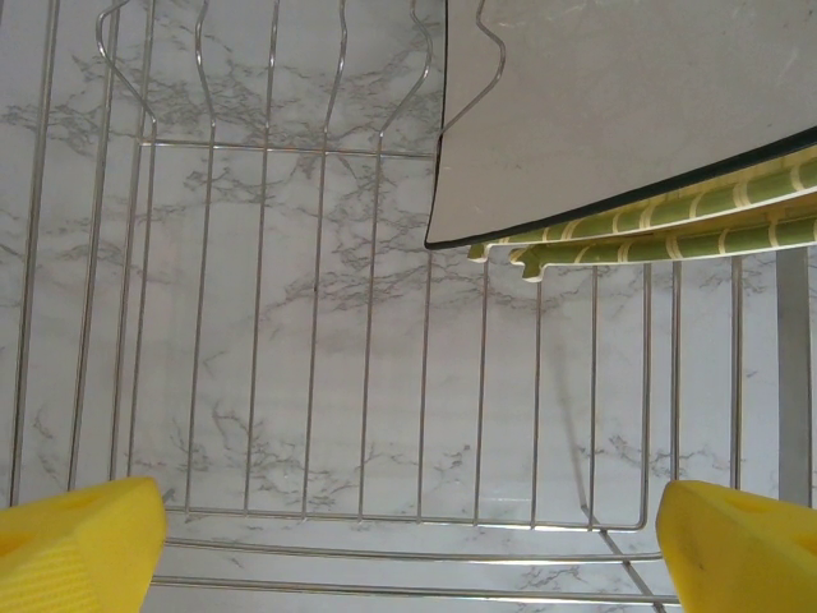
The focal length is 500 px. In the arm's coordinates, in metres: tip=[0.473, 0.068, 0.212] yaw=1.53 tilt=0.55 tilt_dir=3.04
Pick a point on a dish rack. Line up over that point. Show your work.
Dish rack: pixel (531, 537)
Spot straight below the gripper: (401, 412)
Offset right in the image: about 0.074 m
Offset up in the image: about -0.070 m
Image right, in the arm's axes = (cos(yaw), sin(yaw)) = (cos(1.53), sin(1.53)) = (0.041, 0.999)
Image up, in the arm's axes = (-sin(yaw), cos(yaw)) = (-0.999, 0.041)
Move = offset right * image right + offset up * image up = 0.074 * (0.041, 0.999) + (-0.070) * (-0.999, 0.041) = (0.073, 0.071) m
New position = tip + move = (0.473, 0.068) + (0.073, 0.071) = (0.546, 0.139) m
Length of the move = sqrt(0.073^2 + 0.071^2) = 0.102 m
Lined up already (within 0.02 m)? 0.102 >= 0.02, so no
